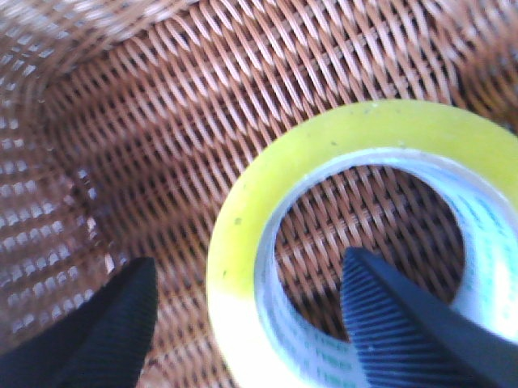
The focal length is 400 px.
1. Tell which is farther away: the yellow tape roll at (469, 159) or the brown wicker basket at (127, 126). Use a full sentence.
Of the yellow tape roll at (469, 159) and the brown wicker basket at (127, 126), the one with the larger depth is the brown wicker basket.
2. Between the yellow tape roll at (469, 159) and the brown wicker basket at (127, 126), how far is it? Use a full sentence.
A straight line from the brown wicker basket at (127, 126) to the yellow tape roll at (469, 159) would be 14.7 cm long.
